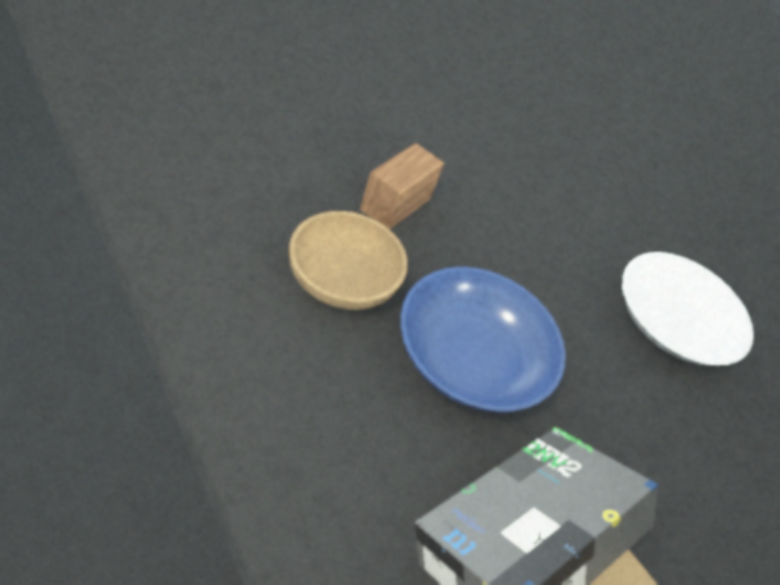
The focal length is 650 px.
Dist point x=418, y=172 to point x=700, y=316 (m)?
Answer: roughly 0.29m
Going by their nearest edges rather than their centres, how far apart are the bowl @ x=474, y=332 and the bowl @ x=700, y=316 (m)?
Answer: roughly 0.08m
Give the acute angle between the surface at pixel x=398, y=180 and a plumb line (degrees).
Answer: roughly 89°
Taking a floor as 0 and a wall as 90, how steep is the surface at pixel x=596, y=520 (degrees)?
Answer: roughly 31°
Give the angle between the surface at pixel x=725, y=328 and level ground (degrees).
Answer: roughly 39°
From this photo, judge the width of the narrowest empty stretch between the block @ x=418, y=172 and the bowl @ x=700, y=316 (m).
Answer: roughly 0.19m
